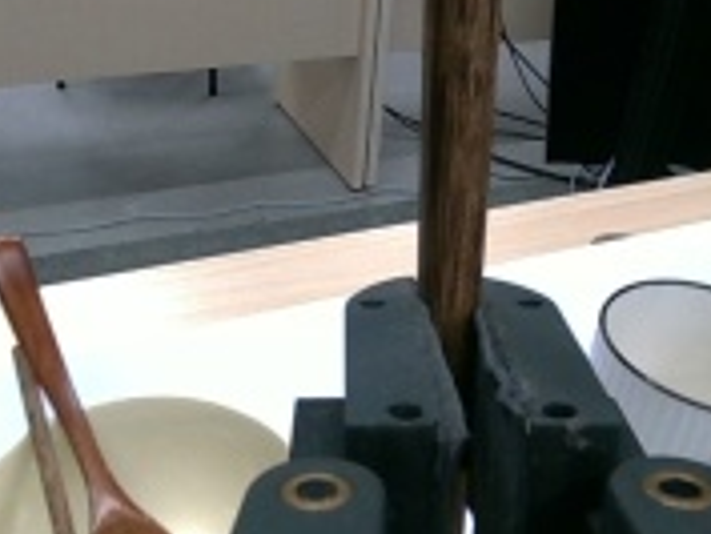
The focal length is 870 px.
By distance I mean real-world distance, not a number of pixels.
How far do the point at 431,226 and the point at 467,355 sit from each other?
17mm

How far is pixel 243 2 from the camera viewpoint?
1692mm

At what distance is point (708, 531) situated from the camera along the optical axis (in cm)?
6.4

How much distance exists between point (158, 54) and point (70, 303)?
48.96 inches

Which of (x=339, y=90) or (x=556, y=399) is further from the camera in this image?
(x=339, y=90)

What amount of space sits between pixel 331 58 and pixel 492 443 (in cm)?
181.7

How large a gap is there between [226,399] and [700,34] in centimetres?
147.4

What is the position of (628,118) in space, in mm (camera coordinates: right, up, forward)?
(554, 301, 1759)

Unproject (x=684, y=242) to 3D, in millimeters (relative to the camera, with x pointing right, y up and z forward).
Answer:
(230, 17, 604)

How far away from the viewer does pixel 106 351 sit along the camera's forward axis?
46.8 centimetres

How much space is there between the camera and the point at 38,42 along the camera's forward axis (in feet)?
5.17

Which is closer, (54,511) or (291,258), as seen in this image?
(54,511)

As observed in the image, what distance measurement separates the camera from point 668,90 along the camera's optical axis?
1675 mm

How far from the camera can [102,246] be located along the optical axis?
176.4 cm

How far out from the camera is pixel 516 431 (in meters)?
0.08

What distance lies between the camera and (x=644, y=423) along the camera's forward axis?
32.7cm

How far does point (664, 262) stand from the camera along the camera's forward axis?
57.8cm

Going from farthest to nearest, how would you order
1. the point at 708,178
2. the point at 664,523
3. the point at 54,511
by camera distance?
the point at 708,178 > the point at 54,511 > the point at 664,523

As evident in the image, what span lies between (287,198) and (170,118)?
51.7 centimetres

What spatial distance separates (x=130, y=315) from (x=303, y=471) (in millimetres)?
472

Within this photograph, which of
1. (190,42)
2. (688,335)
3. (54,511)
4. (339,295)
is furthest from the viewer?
(190,42)

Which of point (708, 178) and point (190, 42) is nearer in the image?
point (708, 178)

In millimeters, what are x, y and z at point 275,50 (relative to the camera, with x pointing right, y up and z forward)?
(-163, 439, 1777)
